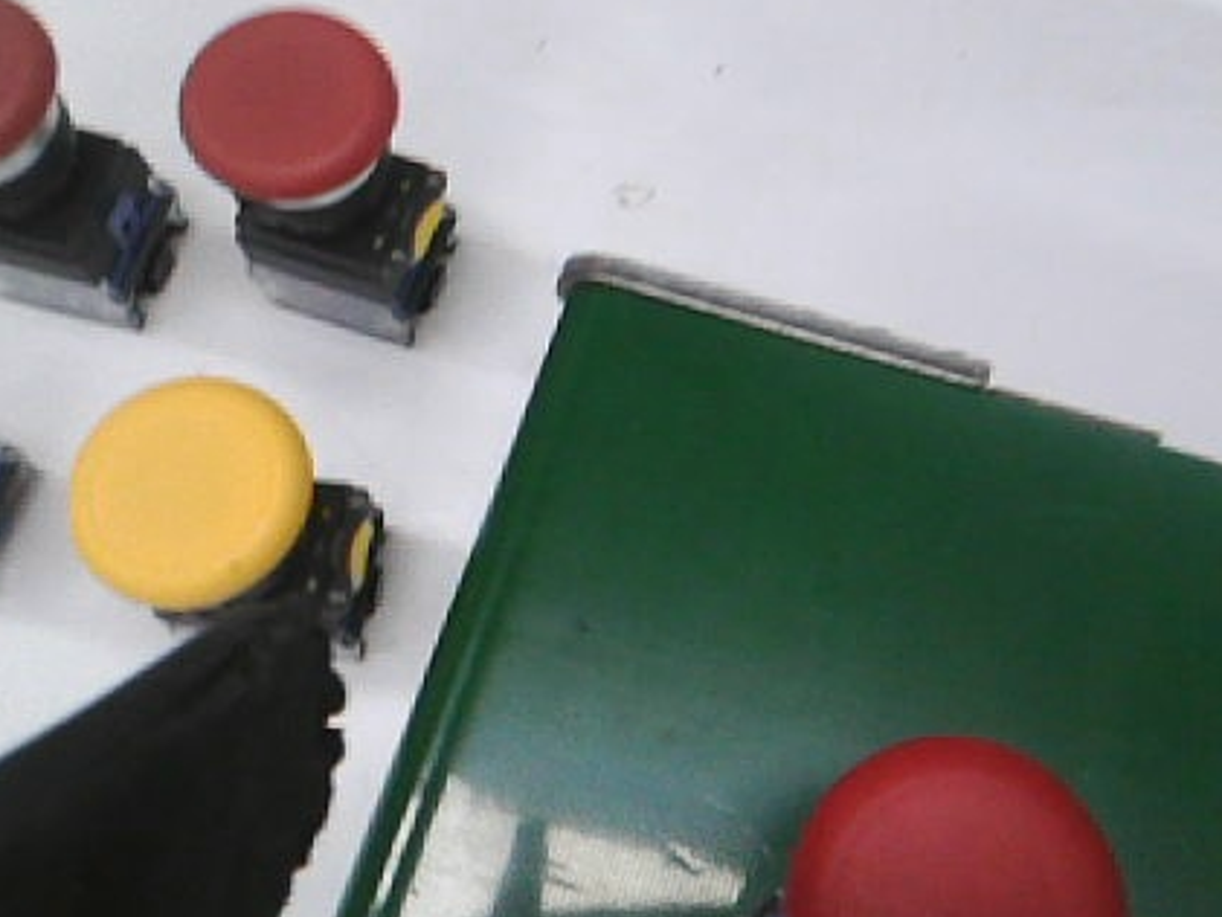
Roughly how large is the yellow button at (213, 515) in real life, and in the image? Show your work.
Physical span ≈ 3.7 cm
Opposite edges: (111, 413), (269, 571)
Span in the image = sqrt((269 - 111)^2 + (571 - 413)^2) = 223 px
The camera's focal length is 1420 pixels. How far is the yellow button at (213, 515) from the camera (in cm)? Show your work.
Distance from the camera = focal length * physical span / span in the image = 1420 * 3.7 / 223 = 23.6 cm
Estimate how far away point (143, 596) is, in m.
0.226
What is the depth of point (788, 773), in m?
0.229
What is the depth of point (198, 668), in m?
0.091
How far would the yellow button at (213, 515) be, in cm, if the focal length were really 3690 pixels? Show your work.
Distance from the camera = focal length * physical span / span in the image = 3690 * 3.7 / 223 = 61.2 cm
